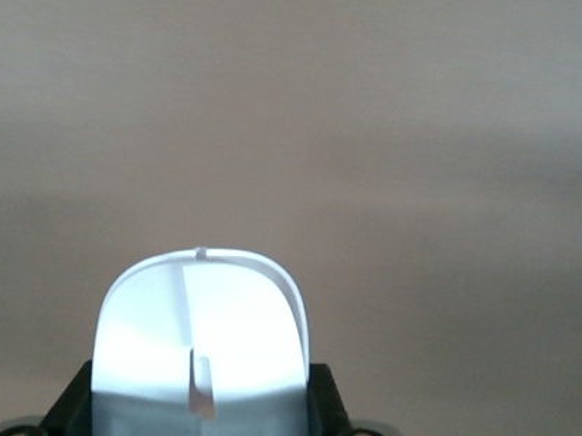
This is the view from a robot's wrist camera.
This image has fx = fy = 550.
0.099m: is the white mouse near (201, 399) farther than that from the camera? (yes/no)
yes
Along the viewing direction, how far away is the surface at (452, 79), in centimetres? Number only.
31.4
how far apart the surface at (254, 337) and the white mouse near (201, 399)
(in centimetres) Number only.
1.9
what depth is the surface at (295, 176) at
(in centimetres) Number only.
32.2
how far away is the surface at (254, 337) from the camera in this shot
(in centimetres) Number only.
13.5
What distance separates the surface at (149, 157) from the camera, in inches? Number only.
12.4
